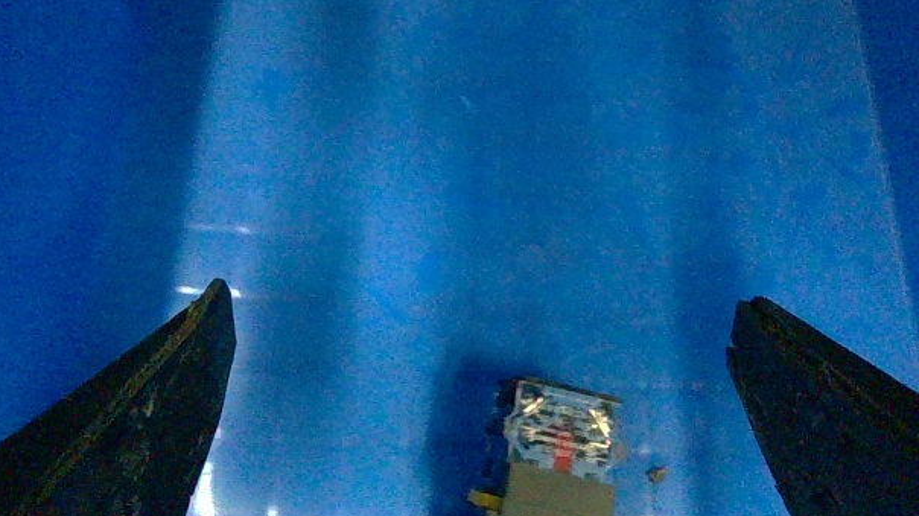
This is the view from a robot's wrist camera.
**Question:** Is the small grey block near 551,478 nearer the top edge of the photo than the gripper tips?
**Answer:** no

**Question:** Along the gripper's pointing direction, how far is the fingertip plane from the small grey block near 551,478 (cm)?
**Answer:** 2.7

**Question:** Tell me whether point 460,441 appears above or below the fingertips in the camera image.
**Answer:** below

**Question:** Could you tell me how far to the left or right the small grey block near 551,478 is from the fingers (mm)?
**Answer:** right by 25

